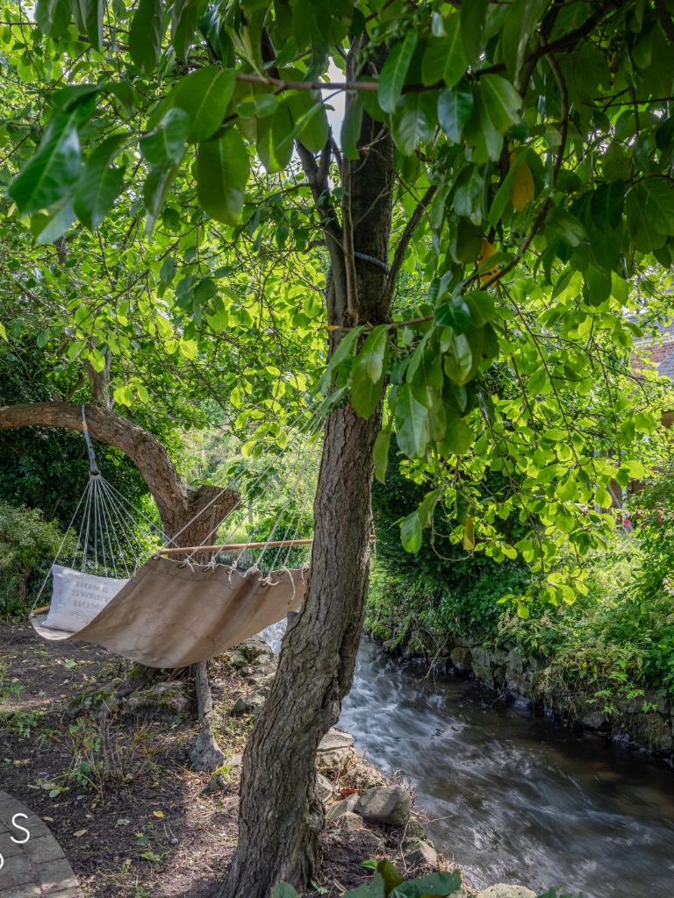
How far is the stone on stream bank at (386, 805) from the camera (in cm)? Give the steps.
Opposite edges: (354, 808), (411, 808)
True span ~ 21.3 cm
Span in pixels = 411 - 354 = 57 px
Focal length ~ 710 px
Distance = focal length * true span / span in pixels = 710 * 21.3 / 57 = 265.3 cm
